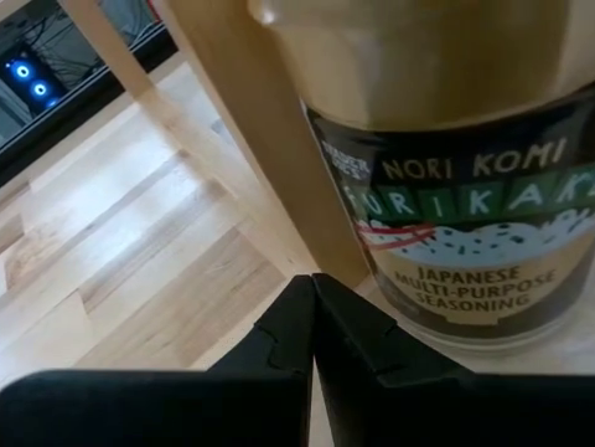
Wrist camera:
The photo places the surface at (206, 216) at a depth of 20.4 centimeters.
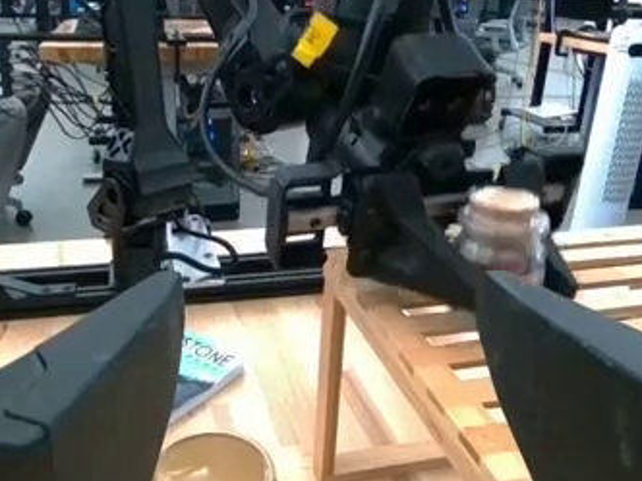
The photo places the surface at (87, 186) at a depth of 282.1 centimeters.
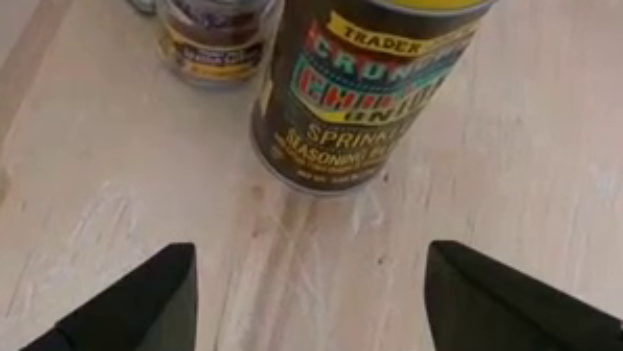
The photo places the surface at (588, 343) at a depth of 7.5 centimeters.
